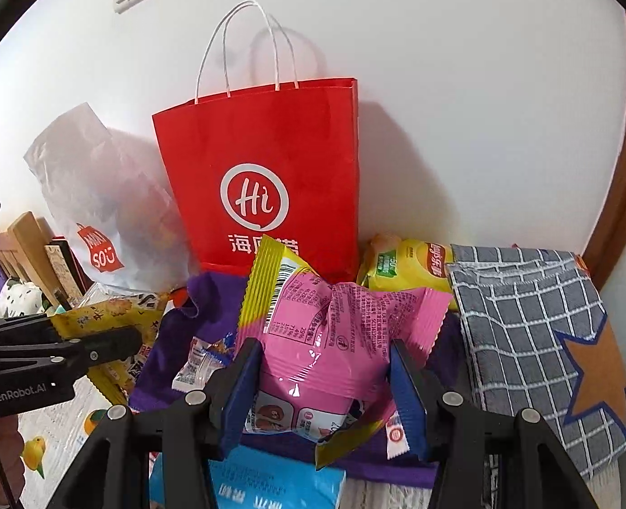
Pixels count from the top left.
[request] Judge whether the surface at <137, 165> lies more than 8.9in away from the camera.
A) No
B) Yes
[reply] B) Yes
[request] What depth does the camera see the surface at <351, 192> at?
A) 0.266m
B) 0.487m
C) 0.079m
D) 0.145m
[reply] A) 0.266m
